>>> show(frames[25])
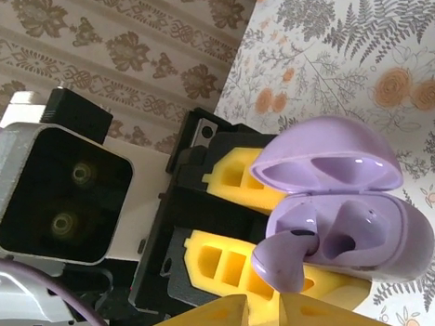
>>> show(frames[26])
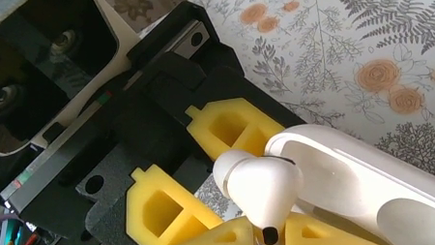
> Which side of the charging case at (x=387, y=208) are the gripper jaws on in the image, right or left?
left
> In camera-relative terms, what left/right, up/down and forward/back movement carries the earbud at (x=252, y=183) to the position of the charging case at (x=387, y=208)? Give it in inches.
1.2 in to the right, 0.2 in down, 0.0 in forward
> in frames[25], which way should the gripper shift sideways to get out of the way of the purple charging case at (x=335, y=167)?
left
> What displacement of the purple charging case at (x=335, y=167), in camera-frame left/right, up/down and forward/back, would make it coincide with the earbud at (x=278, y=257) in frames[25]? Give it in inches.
0.6 in to the left, 0.9 in down, 0.2 in back
